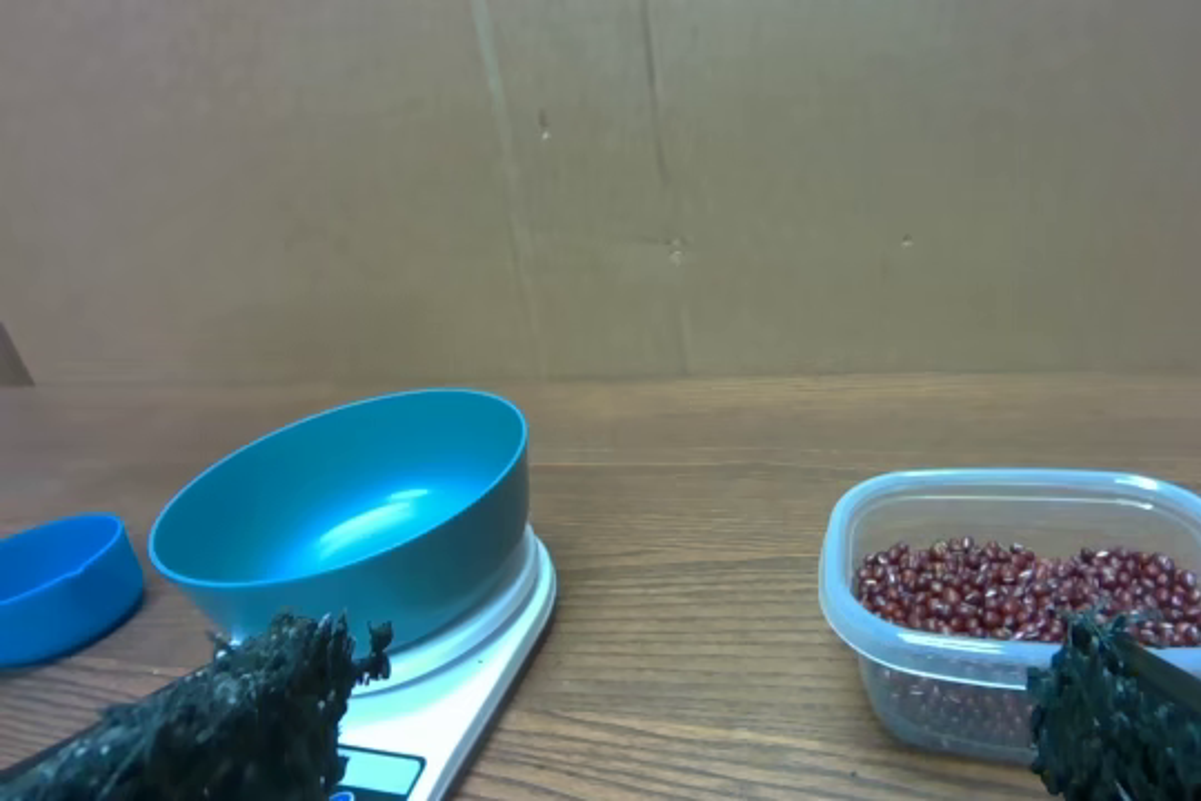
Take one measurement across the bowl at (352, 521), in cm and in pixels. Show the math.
Actual span ≈ 16.5 cm
Edge pixels: (159, 518), (525, 518)
Span in the image = 525 - 159 = 366 px
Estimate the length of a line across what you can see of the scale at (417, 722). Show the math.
Actual span ≈ 4.9 cm
Edge pixels: (406, 647), (499, 708)
Span in the image = √((499 - 406)² + (708 - 647)²) = 111 px
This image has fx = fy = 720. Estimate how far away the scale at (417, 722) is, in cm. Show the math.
Depth = focal length · actual span / span in the image = 720 · 4.9 / 111 = 31.8 cm
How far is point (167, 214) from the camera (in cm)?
71.1
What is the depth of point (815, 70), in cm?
53.3
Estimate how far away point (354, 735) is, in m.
0.298
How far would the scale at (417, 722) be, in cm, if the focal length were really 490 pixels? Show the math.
Depth = focal length · actual span / span in the image = 490 · 4.9 / 111 = 21.6 cm
